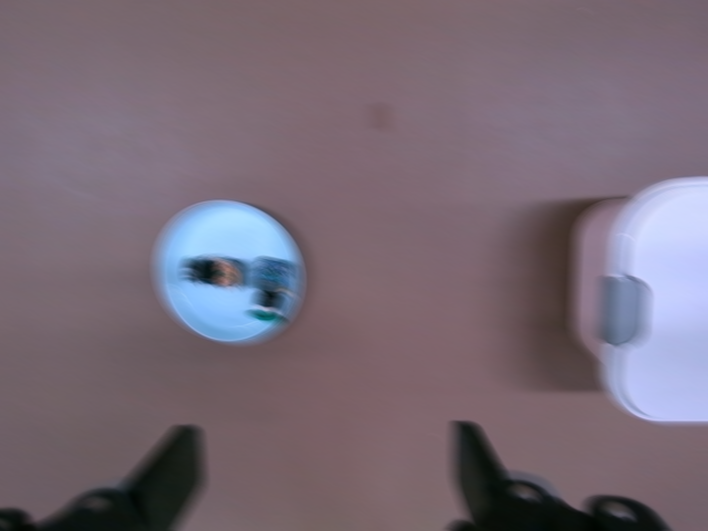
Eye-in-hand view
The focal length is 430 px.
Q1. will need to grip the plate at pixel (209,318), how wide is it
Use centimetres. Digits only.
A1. 18.5

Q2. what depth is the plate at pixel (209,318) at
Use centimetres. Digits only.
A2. 57.3

